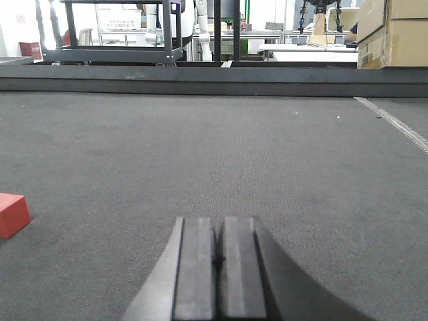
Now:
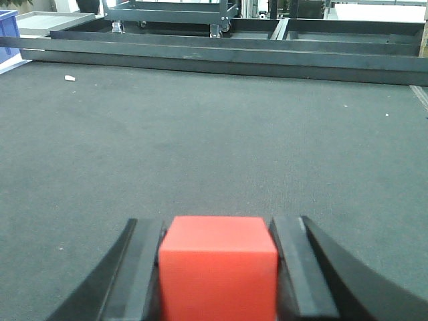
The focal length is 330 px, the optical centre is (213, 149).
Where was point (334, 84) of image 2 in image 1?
[283, 98]
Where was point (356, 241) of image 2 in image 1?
[332, 221]
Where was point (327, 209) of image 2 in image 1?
[294, 195]
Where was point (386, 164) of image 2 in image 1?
[347, 154]
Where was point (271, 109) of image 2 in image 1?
[221, 118]
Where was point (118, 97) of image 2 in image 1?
[49, 114]
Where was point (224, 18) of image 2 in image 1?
[169, 57]
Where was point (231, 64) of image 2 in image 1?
[177, 84]
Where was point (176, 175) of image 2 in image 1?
[113, 176]
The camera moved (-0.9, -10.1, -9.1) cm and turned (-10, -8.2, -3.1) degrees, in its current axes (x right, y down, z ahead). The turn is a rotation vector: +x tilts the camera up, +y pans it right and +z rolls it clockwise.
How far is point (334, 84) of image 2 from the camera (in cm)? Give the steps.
In image 1: (283, 98)
Lens distortion: small
Without the rotation = (283, 98) rotated by (10, 8.2, 3.1) degrees = (343, 39)
Parallax in y = 39 − 84 = -45 px
Pixels from centre = 39 − 149 = -110 px
Depth = (focal length × move down − pixels from centre × move ahead) ÷ parallax = (330 × (-10.1) − (-110) × (-9.1)) ÷ (-45) = (-3333 − 1001) ÷ (-45) = -4334 ÷ (-45) = 96.3 cm
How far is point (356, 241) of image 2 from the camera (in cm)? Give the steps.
In image 1: (332, 221)
Lens distortion: small
Without the rotation = (332, 221) rotated by (10, 8.2, 3.1) degrees = (382, 173)
Parallax in y = 173 − 241 = -68 px
Pixels from centre = 173 − 149 = 24 px
Depth = (focal length × move down − pixels from centre × move ahead) ÷ parallax = (330 × (-10.1) − 24 × (-9.1)) ÷ (-68) = (-3333 − (-218.4)) ÷ (-68) = -3114.6 ÷ (-68) = 45.8 cm
